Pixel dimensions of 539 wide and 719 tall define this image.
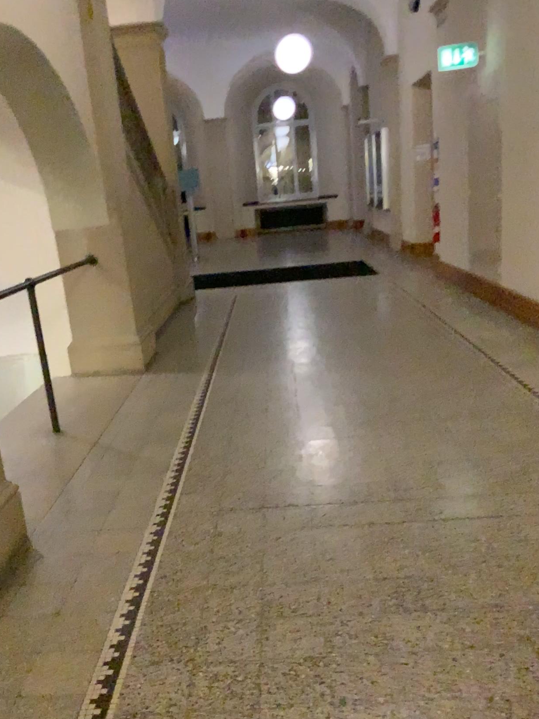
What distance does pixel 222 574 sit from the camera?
2.52 metres

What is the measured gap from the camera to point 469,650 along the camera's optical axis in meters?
2.03

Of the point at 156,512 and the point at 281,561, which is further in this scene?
the point at 156,512

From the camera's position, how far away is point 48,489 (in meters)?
3.31

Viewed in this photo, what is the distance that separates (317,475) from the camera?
130 inches

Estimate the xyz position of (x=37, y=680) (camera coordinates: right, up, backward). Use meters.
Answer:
(-0.68, -0.94, -2.01)

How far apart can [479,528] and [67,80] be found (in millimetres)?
3803

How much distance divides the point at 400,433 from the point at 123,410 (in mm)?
1816

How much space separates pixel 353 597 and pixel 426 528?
0.55 m

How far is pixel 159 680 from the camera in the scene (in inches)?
78.2

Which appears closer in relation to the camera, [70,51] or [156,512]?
[156,512]

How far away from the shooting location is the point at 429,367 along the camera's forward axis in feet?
16.0

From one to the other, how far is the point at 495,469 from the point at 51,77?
358cm

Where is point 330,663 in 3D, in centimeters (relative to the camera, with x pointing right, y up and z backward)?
(18, -88, -201)

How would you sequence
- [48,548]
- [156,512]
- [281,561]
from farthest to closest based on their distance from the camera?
1. [156,512]
2. [48,548]
3. [281,561]

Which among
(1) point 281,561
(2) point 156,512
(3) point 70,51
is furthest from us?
(3) point 70,51

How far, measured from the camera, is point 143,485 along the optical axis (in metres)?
3.34

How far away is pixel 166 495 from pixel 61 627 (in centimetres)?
101

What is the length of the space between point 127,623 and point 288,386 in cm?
257

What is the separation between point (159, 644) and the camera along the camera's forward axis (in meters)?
2.14

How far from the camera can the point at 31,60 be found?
4.19 metres

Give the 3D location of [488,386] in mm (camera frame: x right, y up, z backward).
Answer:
(1366, -172, -4370)
